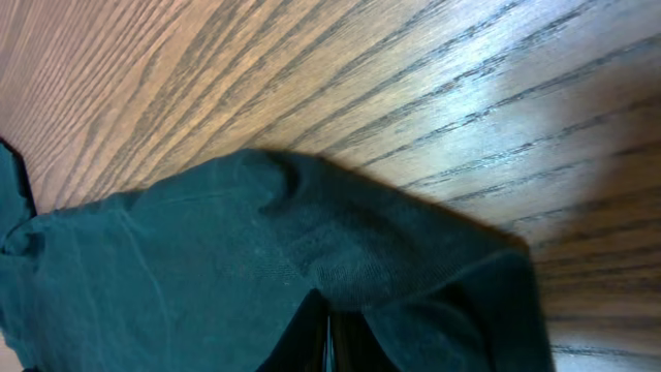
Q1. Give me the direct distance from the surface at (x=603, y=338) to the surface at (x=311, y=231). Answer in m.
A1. In the real scene, the surface at (x=603, y=338) and the surface at (x=311, y=231) are separated by 0.080m, point to point.

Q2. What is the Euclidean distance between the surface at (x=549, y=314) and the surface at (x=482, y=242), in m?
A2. Taking depth into account, the surface at (x=549, y=314) and the surface at (x=482, y=242) are 0.023m apart.

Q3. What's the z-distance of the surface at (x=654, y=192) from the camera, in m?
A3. The surface at (x=654, y=192) lies at roughly 0.066m from the camera.

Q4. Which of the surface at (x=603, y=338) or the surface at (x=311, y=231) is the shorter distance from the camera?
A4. Of the surface at (x=603, y=338) and the surface at (x=311, y=231), nearest the camera position is the surface at (x=603, y=338).

